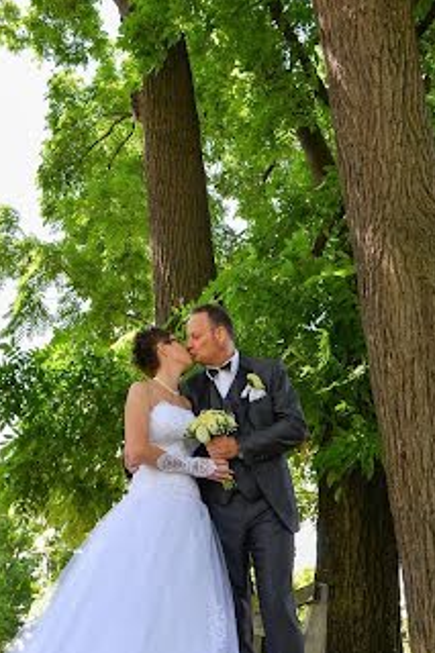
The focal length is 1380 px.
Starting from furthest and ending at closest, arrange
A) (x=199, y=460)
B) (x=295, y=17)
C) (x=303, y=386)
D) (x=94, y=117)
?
1. (x=94, y=117)
2. (x=295, y=17)
3. (x=303, y=386)
4. (x=199, y=460)

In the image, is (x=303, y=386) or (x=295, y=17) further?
(x=295, y=17)

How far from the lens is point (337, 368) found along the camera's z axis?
11.3 meters

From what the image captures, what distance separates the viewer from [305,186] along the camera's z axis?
13411mm

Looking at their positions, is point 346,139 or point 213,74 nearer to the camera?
point 346,139

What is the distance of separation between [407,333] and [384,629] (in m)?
4.89

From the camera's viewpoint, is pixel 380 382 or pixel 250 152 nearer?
pixel 380 382

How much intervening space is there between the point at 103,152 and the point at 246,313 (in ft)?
28.4

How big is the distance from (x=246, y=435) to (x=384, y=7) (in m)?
3.71

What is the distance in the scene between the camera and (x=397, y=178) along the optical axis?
8.62 meters

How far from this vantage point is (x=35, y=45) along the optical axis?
716 inches

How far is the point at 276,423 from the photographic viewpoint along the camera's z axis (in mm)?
6491

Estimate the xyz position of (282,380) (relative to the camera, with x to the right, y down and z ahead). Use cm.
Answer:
(32, 26, 667)

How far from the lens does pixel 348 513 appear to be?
41.1ft

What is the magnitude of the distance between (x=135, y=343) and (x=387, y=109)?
2.69 m

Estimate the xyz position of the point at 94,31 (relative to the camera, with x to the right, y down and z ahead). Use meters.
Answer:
(-1.62, -3.89, 17.98)

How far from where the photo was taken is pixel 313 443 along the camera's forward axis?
11859 mm

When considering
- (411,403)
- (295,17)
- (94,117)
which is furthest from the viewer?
(94,117)

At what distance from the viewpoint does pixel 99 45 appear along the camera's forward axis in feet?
59.6

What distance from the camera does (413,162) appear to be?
8.68 m

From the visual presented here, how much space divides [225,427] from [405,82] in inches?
132

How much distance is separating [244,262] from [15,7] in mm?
8237

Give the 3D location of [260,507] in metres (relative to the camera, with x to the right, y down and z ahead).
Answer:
(0.20, 0.85, 6.53)
